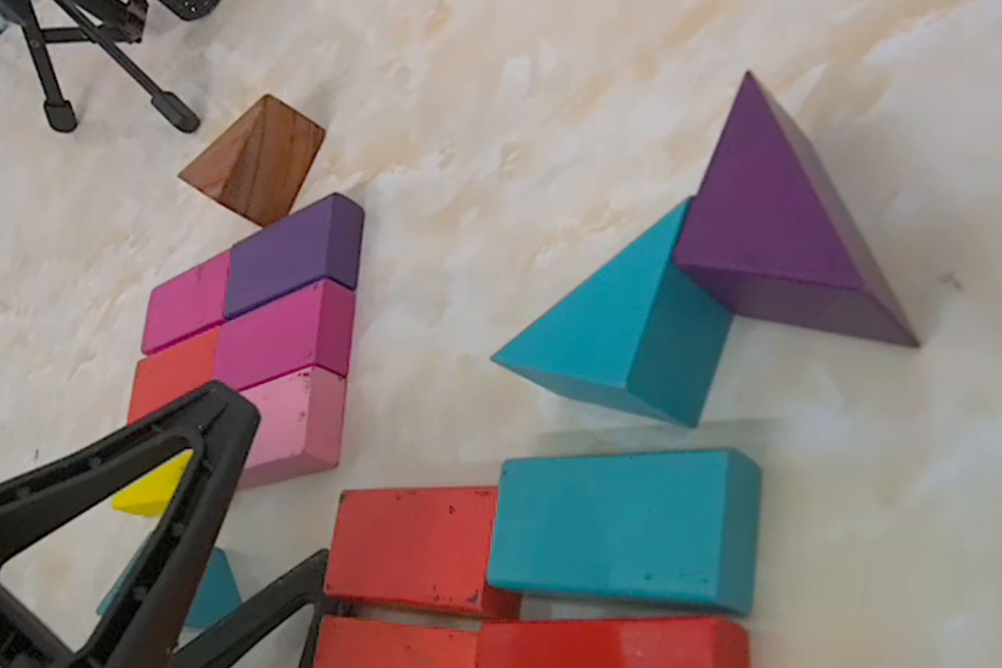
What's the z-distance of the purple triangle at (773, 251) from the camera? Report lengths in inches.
It's roughly 7.3 in from the lens.
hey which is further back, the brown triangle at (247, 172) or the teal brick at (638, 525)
The brown triangle is more distant.
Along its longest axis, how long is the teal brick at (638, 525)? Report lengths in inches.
I make the teal brick at (638, 525) about 2.3 in.
